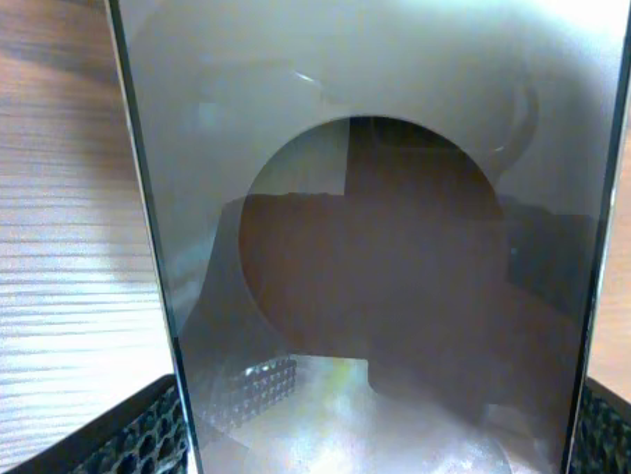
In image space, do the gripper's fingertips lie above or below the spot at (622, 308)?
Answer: In the image, the gripper's fingertips are below the spot at (622, 308).
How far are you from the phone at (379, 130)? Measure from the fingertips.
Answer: Estimated at 5.7 cm.
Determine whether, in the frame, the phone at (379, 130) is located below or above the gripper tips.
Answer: In the frame, the phone at (379, 130) is above the gripper tips.
